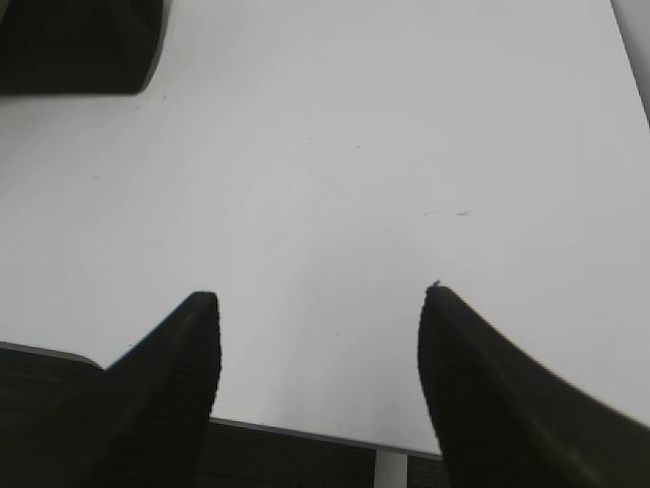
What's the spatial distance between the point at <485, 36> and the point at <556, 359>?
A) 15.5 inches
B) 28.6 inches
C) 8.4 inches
C)
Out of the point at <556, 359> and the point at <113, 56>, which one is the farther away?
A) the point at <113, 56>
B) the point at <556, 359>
A)
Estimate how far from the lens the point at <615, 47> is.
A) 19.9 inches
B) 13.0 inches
B)
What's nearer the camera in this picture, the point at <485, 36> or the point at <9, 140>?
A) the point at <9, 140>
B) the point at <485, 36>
A)
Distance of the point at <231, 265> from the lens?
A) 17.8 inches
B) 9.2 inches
B)
